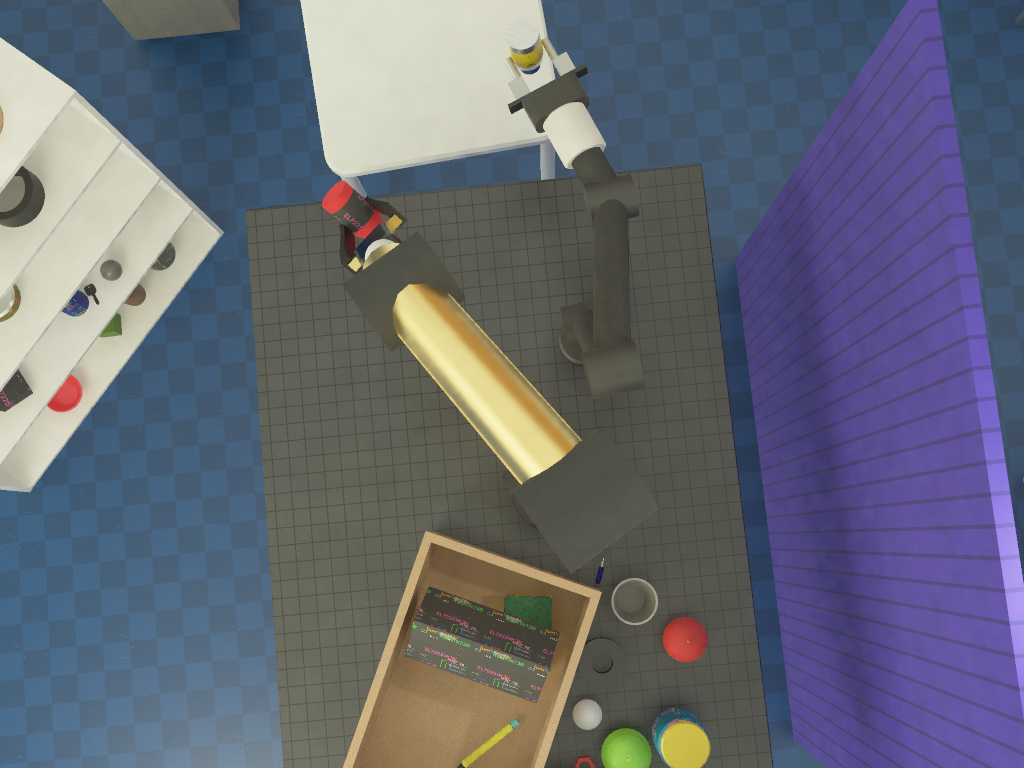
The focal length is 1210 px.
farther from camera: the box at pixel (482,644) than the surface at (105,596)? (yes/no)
no
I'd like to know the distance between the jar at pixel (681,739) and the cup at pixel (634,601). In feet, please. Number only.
0.7
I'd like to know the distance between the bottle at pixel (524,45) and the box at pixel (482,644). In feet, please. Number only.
2.6
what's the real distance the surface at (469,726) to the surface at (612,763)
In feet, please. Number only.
0.7
